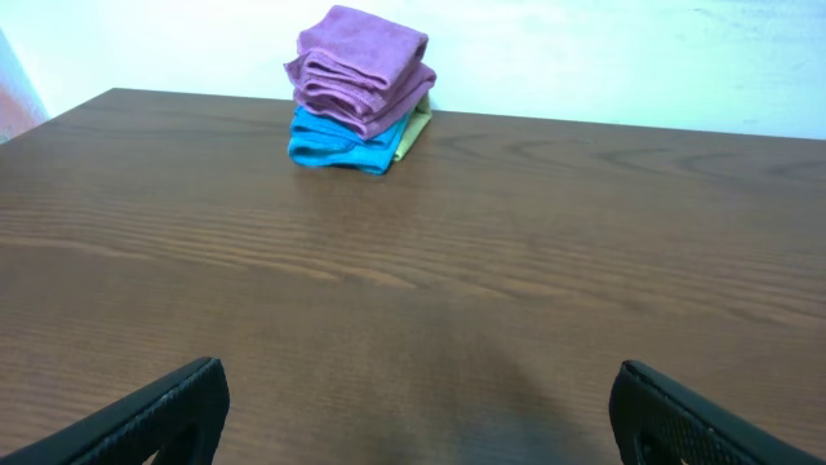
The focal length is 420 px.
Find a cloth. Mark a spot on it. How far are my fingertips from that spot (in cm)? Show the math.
Where the fingertips would meet: pixel (412, 381), depth: about 9.5 cm
Cloth: pixel (325, 146), depth: about 45.3 cm
Ahead = object depth - fingertip depth = 45.3 - 9.5 = 35.8 cm
Right of the fingertips: about -9.7 cm
Down from the fingertips: about -12.7 cm
Straight-line distance = sqrt(ahead^2 + right^2 + down^2) = sqrt(35.8^2 + (-9.7)^2 + (-12.7)^2) = 39.2 cm
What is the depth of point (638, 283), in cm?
33.9
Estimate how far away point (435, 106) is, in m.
0.631
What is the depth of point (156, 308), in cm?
30.8
